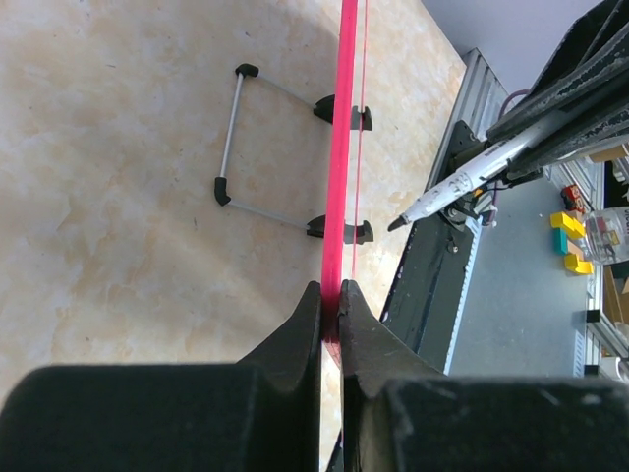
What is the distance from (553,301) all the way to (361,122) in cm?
53.0

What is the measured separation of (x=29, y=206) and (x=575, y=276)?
94.0 cm

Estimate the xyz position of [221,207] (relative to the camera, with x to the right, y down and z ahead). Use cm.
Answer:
(-8.4, -2.5, 38.9)

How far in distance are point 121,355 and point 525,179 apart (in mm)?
517

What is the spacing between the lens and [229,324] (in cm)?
36.8

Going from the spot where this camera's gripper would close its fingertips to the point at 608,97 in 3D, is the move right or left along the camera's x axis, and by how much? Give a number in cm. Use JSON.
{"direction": "right", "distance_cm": 9.6}

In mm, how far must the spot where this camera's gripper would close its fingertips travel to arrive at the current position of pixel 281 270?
269

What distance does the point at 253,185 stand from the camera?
16.37 inches

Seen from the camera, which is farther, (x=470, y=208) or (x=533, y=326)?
(x=533, y=326)

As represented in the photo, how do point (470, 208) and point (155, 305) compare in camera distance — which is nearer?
point (155, 305)

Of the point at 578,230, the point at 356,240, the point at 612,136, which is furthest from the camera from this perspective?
the point at 578,230

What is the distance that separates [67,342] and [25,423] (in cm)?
30.4

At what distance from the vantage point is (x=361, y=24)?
1.935 ft

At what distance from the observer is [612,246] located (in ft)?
2.823

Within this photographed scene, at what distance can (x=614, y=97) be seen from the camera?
0.141 m

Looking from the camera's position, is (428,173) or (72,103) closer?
(72,103)

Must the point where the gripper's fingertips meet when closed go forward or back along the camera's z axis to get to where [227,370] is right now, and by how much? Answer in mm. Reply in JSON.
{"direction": "back", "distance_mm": 115}

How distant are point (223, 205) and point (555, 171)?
83.3cm

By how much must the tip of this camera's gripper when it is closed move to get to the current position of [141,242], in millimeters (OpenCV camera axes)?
(-142, -14, 189)

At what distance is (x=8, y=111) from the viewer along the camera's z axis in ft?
0.990

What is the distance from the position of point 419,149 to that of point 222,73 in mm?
311

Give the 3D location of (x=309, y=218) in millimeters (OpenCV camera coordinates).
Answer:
(-5, -18, 452)

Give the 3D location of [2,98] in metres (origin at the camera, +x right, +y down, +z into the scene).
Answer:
(-0.216, -0.095, 0.301)

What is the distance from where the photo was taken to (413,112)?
623mm

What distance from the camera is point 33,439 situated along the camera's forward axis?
32 mm

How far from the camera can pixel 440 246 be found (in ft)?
1.915

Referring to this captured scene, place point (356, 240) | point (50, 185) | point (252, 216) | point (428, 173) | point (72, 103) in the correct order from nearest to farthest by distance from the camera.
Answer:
point (50, 185) < point (72, 103) < point (252, 216) < point (356, 240) < point (428, 173)
